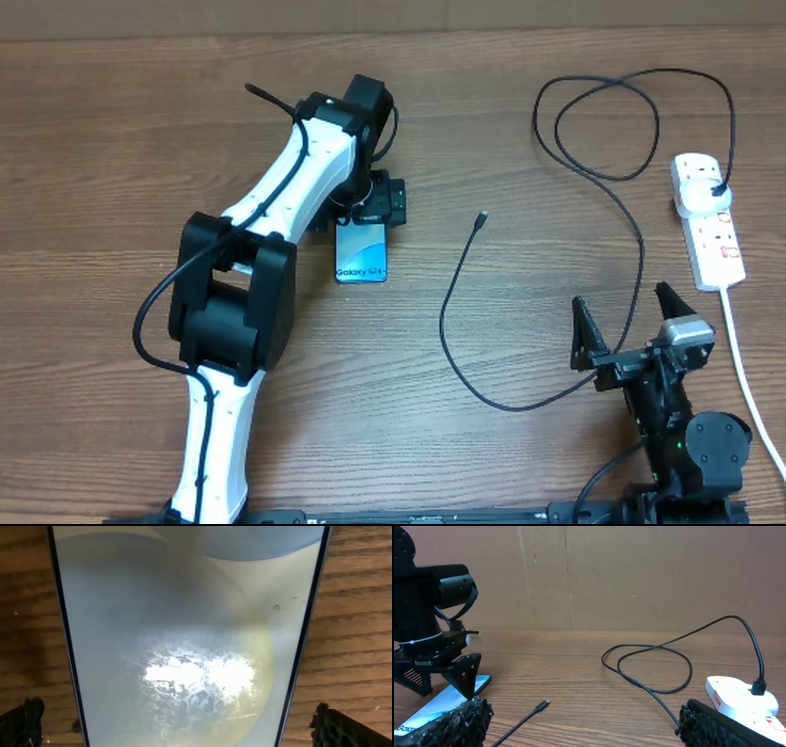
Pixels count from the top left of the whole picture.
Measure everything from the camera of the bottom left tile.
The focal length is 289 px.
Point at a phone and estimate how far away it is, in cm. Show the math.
Location: (189, 618)
Endpoints: (63, 622), (309, 622)
Span in pixels = 309 - 63 = 246 px
True span ~ 7.6 cm
Depth = focal length * true span / span in pixels = 289 * 7.6 / 246 = 8.9 cm
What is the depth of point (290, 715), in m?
0.12
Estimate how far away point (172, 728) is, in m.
0.11
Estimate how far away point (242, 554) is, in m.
0.08
